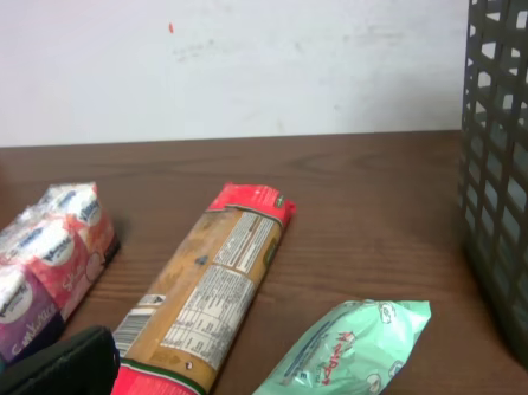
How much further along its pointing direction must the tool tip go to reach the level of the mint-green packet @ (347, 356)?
Estimated 0.095 metres.

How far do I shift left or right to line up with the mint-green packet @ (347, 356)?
Just about 0.028 metres to the right.

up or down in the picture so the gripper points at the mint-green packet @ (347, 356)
Needs to go down.

